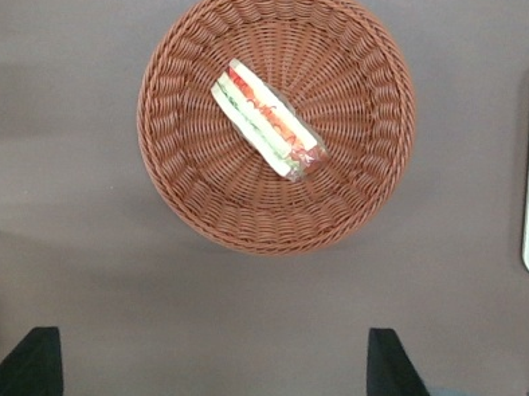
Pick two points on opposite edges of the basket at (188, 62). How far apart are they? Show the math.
True size: about 29.1 cm
Edge pixels: (137, 116), (414, 116)
Size in pixels = 414 - 137 = 277 px
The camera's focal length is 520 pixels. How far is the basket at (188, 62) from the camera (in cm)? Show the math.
Distance = focal length * true size / size in pixels = 520 * 29.1 / 277 = 54.6 cm
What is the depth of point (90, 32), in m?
0.588
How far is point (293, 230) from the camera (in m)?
0.591
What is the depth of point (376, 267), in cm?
63.7
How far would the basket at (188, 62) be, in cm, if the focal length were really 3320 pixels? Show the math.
Distance = focal length * true size / size in pixels = 3320 * 29.1 / 277 = 348.8 cm
